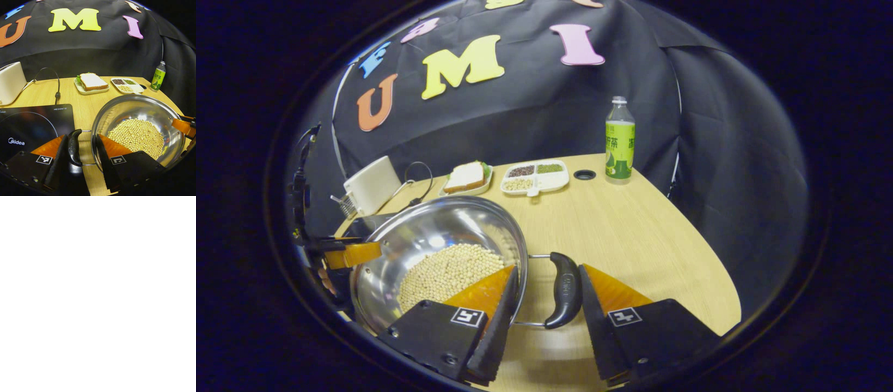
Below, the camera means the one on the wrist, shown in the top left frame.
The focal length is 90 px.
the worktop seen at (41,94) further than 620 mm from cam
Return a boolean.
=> false
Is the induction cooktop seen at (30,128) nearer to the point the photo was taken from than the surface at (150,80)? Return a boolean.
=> true
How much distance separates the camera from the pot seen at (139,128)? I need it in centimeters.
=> 21.5 cm
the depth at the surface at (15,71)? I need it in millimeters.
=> 242 mm
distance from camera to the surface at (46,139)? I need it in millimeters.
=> 135 mm
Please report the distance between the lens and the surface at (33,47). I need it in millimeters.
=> 338 mm
